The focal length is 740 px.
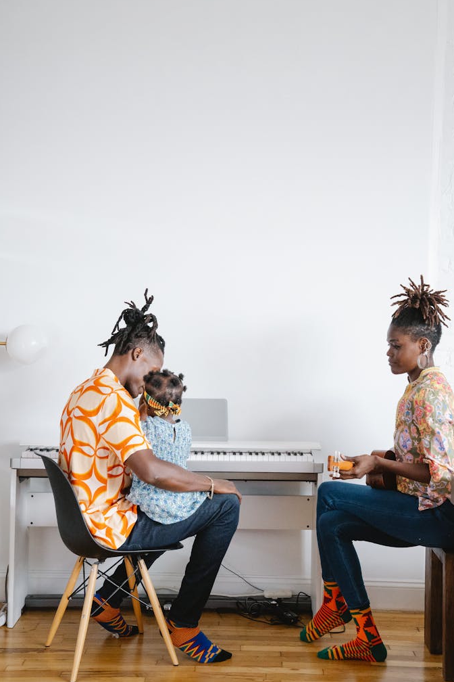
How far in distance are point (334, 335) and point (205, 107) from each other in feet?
4.18

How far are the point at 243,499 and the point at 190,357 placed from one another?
716mm

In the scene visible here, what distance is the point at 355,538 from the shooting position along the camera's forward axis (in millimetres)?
2871

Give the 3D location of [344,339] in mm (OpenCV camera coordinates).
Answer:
(563, -8, 3553)

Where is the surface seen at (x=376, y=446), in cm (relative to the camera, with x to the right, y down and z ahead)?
(71, 50, 353)

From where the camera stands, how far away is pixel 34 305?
11.8ft

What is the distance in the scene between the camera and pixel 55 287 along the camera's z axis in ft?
11.8

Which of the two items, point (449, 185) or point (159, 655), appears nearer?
point (159, 655)

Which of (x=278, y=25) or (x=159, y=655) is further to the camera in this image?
(x=278, y=25)

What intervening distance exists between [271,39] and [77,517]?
2457 millimetres

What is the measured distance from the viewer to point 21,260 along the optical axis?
3.62m

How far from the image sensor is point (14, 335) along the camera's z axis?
3.31m

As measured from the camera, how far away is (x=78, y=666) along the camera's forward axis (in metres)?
2.55

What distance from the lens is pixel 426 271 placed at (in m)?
3.53

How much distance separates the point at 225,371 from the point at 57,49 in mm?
1783

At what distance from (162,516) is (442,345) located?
1.62 metres

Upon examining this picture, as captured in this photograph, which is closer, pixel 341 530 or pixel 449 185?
pixel 341 530

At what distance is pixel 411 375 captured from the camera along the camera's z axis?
2.93 m

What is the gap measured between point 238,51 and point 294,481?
208 cm

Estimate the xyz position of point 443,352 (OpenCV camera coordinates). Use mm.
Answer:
(1016, 52, 3486)

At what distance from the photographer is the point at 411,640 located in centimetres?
304
